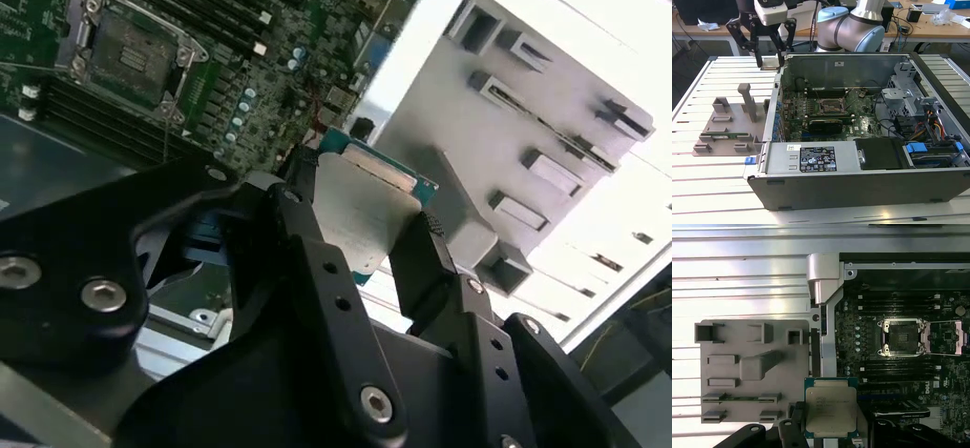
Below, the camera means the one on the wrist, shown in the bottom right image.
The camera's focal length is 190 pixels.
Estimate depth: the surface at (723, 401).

It's 35.2 cm away.

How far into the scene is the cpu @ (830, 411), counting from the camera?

15.4 cm, roughly.

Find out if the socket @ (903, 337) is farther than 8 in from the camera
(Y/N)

Y.

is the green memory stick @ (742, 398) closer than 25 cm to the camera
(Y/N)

N.

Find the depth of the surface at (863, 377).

36.4 cm, roughly.

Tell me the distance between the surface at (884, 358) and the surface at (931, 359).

Just about 9.6 cm.

